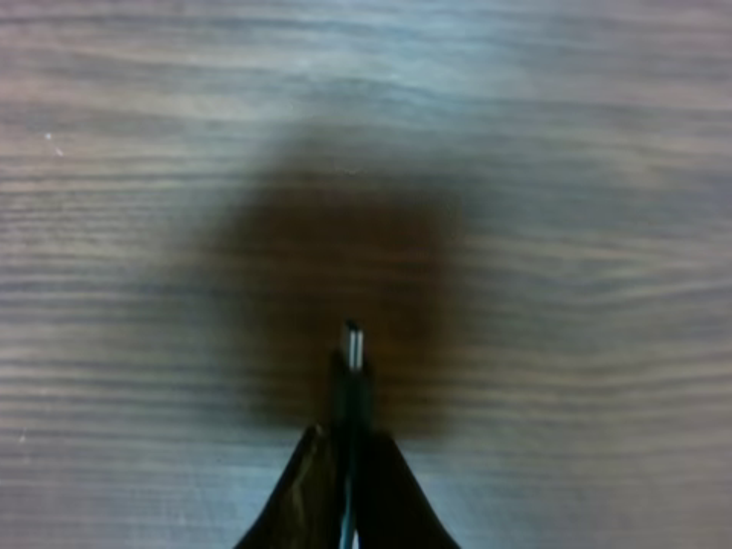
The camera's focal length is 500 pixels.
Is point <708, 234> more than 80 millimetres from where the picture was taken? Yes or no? yes
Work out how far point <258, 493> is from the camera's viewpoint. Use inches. 4.5 inches
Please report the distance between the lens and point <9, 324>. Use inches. 4.1 inches
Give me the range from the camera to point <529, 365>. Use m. 0.108 metres
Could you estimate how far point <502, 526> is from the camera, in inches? 4.6 inches
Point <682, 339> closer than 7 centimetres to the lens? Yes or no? no
